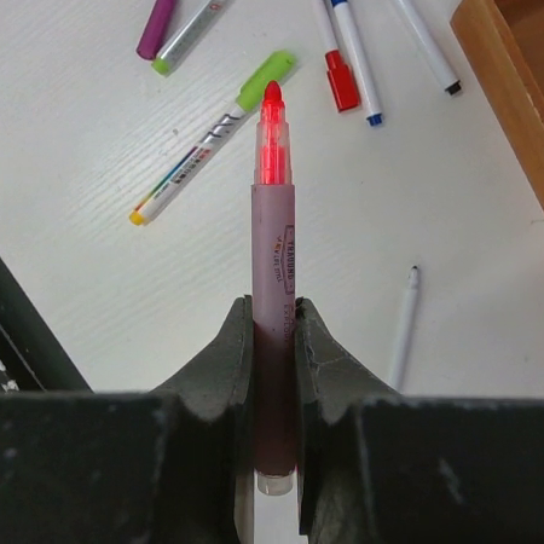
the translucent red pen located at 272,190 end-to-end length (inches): 4
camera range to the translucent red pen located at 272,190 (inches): 4
